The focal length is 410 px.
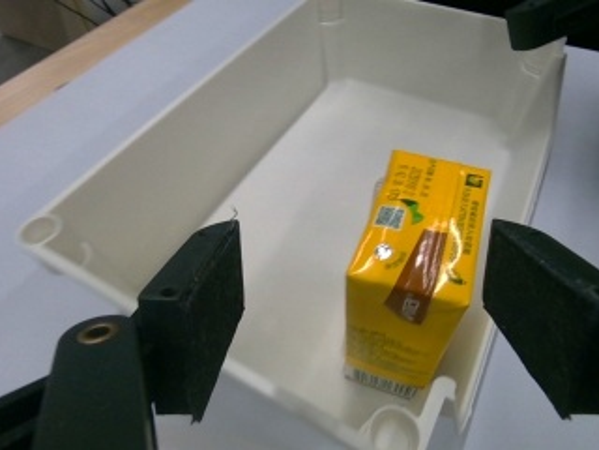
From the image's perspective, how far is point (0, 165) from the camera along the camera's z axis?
0.337 m

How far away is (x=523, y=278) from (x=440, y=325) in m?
0.059

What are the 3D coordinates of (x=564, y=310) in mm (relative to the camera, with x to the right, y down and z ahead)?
(48, 15, 70)

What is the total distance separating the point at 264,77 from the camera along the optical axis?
298mm

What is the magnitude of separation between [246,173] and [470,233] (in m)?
0.202

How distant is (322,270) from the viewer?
25.5 centimetres

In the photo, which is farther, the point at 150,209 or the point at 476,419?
the point at 150,209

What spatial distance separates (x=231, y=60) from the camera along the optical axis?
265 mm

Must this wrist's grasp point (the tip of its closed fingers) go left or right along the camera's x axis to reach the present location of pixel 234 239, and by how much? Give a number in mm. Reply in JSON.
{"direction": "left", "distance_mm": 31}

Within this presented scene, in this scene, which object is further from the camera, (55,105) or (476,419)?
(55,105)

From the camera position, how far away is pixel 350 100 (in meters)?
0.358

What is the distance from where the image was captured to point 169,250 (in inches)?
10.46

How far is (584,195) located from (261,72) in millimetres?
248

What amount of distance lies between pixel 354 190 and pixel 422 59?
0.421 ft

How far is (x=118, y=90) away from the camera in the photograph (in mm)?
391

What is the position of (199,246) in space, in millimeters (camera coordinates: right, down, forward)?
(-21, 5, 89)

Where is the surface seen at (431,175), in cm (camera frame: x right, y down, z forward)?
(5.1, -1.9, 15.4)

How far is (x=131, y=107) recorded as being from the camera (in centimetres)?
37.4

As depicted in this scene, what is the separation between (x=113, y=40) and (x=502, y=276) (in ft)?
1.725

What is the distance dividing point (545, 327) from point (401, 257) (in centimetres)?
6.0

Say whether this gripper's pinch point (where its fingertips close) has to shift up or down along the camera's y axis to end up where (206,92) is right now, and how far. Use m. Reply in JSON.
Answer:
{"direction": "up", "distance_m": 0.089}

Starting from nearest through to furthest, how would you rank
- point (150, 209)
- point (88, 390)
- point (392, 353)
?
point (88, 390) < point (392, 353) < point (150, 209)

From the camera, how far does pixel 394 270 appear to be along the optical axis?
0.131 m

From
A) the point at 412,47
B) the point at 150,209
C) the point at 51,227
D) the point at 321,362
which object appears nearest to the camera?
the point at 51,227

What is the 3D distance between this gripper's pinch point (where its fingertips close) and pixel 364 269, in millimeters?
22

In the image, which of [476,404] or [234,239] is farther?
[476,404]

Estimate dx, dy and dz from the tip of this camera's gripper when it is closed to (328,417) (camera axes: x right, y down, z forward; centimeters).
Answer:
(-0.6, 5.6, 2.0)
